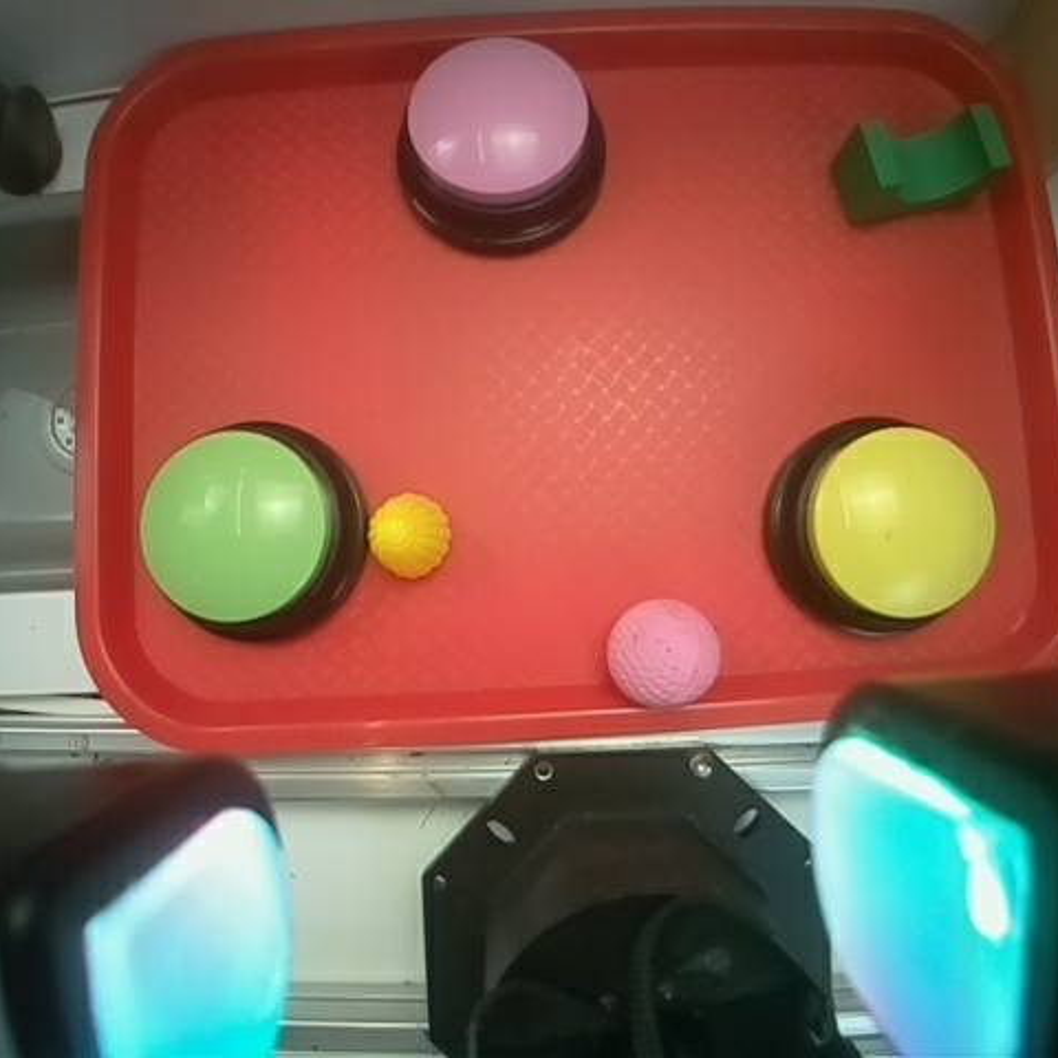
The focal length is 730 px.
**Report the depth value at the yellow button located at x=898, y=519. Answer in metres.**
0.265 metres

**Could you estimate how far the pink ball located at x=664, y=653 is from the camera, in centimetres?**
25.9 centimetres

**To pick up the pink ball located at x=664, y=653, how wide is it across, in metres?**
0.042 metres

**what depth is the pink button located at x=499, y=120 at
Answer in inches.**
11.1 inches

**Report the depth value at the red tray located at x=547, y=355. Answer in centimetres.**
30.5 centimetres

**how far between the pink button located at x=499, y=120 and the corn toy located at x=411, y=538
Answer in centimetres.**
16.9 centimetres

